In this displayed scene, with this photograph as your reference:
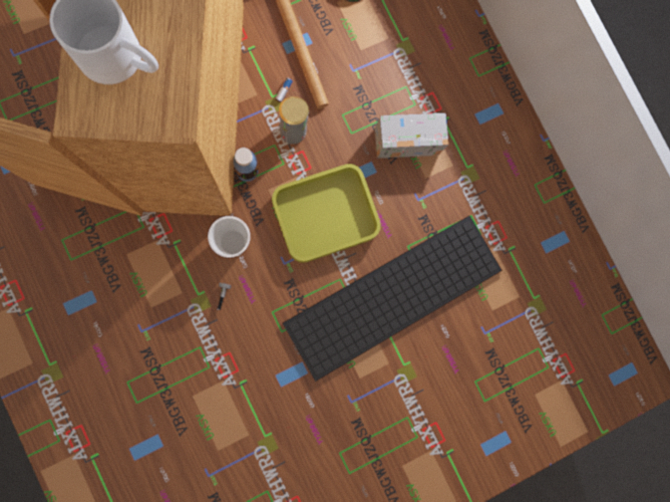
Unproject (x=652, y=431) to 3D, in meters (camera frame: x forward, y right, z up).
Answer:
(2.035, 1.023, -0.583)

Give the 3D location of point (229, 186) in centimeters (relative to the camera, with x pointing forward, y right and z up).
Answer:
(120.2, -19.7, 12.1)

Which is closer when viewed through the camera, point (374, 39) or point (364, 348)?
point (364, 348)

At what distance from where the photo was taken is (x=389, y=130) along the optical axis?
4.021ft

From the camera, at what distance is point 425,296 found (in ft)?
4.114

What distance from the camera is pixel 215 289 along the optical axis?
1242 mm

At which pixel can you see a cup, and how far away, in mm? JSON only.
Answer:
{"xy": [228, 236], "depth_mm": 1251}

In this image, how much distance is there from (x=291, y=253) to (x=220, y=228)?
0.464ft

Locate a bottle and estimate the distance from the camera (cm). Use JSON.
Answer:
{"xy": [245, 164], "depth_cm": 116.9}

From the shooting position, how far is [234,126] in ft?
4.083

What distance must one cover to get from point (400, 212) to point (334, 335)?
280 mm

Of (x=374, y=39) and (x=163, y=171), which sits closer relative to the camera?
(x=163, y=171)

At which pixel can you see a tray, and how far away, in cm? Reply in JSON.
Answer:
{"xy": [326, 213], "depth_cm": 127.3}

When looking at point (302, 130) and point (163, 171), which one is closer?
point (163, 171)

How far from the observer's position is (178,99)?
77.2 cm

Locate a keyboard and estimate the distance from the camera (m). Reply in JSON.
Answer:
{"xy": [391, 298], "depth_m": 1.251}

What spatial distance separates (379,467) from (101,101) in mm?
836

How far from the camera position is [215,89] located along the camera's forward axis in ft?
3.044

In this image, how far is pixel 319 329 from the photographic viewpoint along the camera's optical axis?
1.234 m

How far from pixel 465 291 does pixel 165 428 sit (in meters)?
0.634

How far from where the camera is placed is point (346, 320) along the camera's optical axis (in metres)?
1.237
